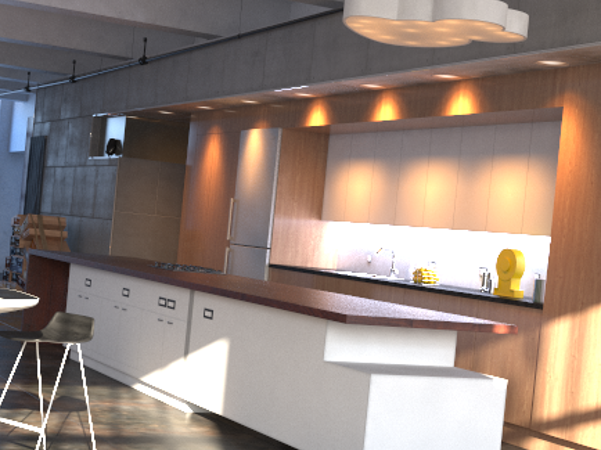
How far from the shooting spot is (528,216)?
9748mm

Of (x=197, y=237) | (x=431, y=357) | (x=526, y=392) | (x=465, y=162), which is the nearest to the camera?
(x=431, y=357)

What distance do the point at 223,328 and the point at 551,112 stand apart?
9.60 ft

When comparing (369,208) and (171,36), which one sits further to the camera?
(171,36)

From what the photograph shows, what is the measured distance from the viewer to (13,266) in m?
17.0

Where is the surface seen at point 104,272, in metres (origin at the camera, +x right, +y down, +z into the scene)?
(-1.70, 0.41, 10.63)

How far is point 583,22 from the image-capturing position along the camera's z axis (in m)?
7.75

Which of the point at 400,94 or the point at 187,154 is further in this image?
the point at 187,154

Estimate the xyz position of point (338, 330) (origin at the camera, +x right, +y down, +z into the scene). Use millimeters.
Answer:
(219, 606, 7041)

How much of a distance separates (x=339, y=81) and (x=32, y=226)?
7.14 m

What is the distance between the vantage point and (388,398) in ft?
21.6

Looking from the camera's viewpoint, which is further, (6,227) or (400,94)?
(6,227)

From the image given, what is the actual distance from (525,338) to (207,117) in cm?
660

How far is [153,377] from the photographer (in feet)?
30.8

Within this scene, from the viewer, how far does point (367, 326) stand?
7.13 m

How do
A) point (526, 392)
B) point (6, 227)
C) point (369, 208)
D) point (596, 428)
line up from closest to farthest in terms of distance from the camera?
1. point (596, 428)
2. point (526, 392)
3. point (369, 208)
4. point (6, 227)

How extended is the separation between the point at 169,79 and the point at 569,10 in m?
7.14

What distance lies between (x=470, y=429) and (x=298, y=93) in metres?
5.57

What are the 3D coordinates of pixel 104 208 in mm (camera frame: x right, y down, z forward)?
(-2554, -214, 15968)

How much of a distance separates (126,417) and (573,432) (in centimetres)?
303

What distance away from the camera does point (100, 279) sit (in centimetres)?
1071

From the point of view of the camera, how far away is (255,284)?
919 cm

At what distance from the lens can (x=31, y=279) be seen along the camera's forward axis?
12.5 m
